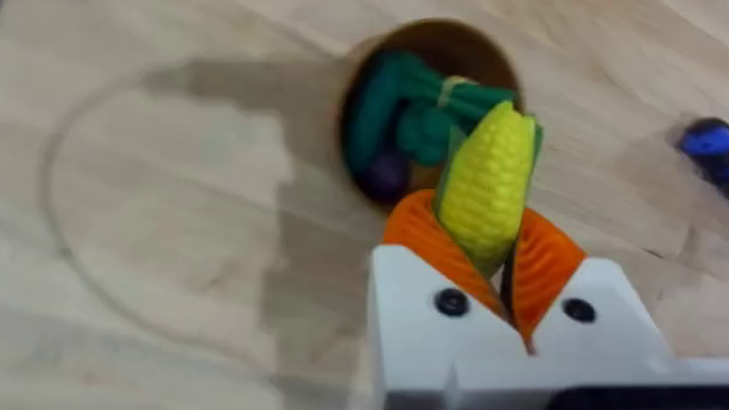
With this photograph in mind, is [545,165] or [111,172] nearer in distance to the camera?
[111,172]

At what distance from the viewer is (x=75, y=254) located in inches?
13.39

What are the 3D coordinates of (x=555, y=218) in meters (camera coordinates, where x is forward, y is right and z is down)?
(0.446, 0.196, 0.014)

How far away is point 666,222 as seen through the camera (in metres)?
0.479

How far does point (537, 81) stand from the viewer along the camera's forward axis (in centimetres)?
43.2

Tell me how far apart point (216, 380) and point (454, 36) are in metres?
0.340

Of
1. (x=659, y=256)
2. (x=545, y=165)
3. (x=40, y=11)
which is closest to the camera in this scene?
(x=40, y=11)

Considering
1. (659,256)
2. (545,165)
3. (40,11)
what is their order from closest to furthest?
(40,11)
(545,165)
(659,256)

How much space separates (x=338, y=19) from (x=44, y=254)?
307mm

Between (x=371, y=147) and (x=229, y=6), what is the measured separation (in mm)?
175

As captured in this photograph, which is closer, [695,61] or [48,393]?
[48,393]

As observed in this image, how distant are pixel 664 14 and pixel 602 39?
81mm

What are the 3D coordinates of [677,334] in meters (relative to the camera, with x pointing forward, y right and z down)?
(0.491, 0.354, 0.147)

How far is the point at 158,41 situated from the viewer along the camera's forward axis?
0.347 m

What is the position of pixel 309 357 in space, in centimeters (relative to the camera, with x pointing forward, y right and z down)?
(39.2, -5.0, 13.8)

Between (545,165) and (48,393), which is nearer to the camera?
(48,393)

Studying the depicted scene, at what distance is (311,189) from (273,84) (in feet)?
0.312

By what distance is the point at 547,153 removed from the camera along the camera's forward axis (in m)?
0.440

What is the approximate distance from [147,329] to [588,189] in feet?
1.449

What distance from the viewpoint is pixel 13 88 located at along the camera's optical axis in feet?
1.064

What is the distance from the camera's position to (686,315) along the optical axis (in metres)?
0.493

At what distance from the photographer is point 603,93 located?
45.1 cm

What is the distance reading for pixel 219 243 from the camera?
1.204 feet
